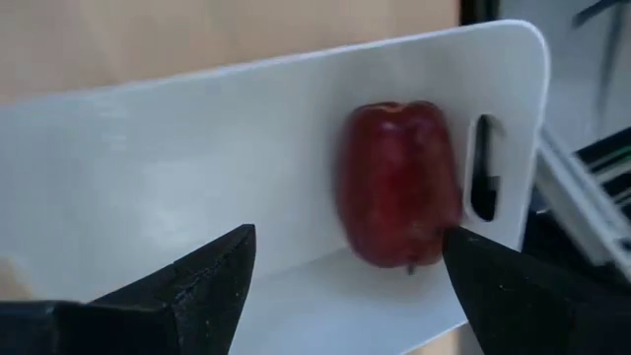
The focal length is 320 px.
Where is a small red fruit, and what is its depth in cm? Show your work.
Location: (400, 182)
Endpoints: (335, 197), (456, 176)
Span in the image = √((456 − 335)² + (197 − 176)²) = 123 px
Actual span ≈ 6.4 cm
Distance from the camera = focal length × actual span / span in the image = 320 × 6.4 / 123 = 16.7 cm
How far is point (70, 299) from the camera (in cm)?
16.5
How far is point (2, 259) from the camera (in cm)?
14.6
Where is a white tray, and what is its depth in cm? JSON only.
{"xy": [197, 157], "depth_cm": 16.4}
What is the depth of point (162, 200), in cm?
16.5
